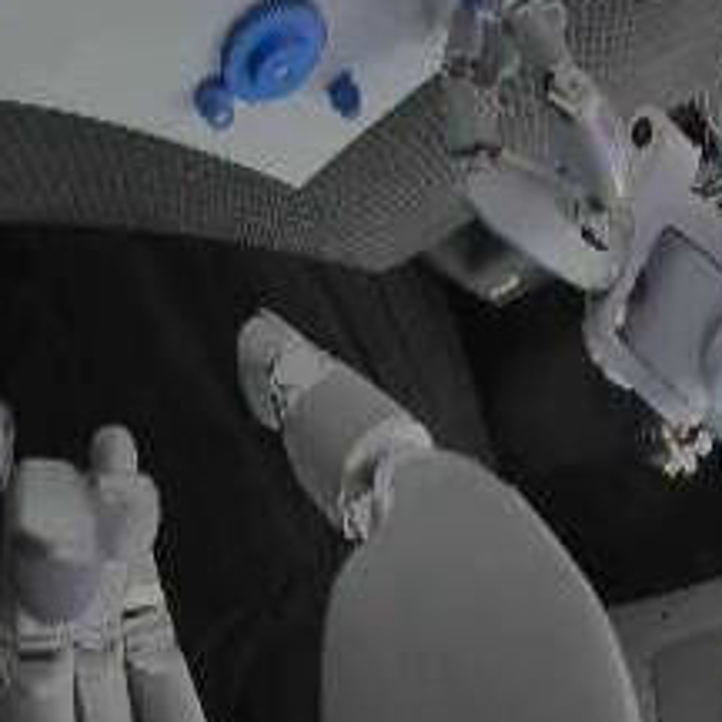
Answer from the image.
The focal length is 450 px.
Hey, which is nearer the camera, the point at x=158, y=168 or the point at x=372, y=182?
Answer:
The point at x=158, y=168.
Less than 10 centimetres between the lens and the point at x=168, y=71?
Answer:
No.
I'd like the distance from the camera to the point at x=252, y=172. (Unit: cm)
Answer:
36.8 centimetres.
Can you see whether the point at x=315, y=85 or the point at x=355, y=145 is farther from the camera?
Answer:
The point at x=355, y=145.
21 centimetres — is the point at x=175, y=215 closer than that to the camera?
Answer:
No.
Distance of the point at x=175, y=215 relative to the point at x=372, y=182, in cm?
Answer:
22.7 centimetres.
